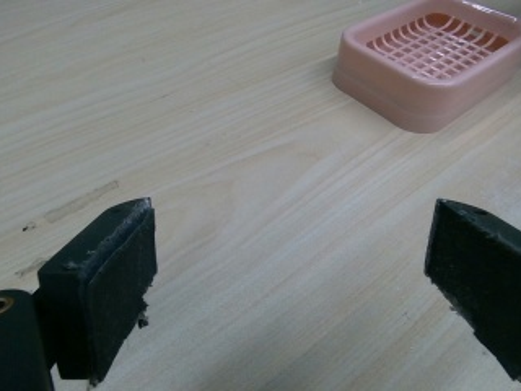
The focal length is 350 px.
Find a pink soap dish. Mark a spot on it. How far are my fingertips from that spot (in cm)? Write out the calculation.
Where the fingertips would meet: pixel (290, 219), depth ≈ 11.4 cm
Pink soap dish: pixel (427, 57), depth ≈ 24.8 cm
Ahead = object depth - fingertip depth = 24.8 - 11.4 = 13.4 cm
Right of the fingertips ≈ 10.8 cm
Down from the fingertips ≈ -10.5 cm
Straight-line distance = √(ahead² + right² + down²) = √(13.4² + 10.8² + (-10.5)²) = 20.2 cm
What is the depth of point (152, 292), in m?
0.157
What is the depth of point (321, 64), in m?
0.267
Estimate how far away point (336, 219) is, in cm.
18.2
